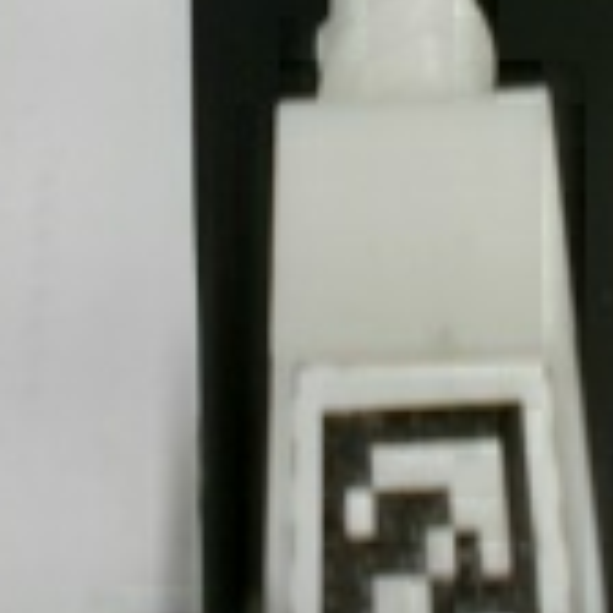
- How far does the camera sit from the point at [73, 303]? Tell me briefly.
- Roughly 0.130 m from the viewpoint.
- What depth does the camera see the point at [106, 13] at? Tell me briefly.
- About 0.148 m from the camera.
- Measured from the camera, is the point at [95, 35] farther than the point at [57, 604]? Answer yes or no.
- yes
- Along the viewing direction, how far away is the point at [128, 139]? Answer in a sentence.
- It's roughly 0.138 m from the lens.
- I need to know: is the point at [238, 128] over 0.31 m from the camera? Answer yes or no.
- no
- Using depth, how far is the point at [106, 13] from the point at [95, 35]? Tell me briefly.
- About 0.003 m, straight-line.
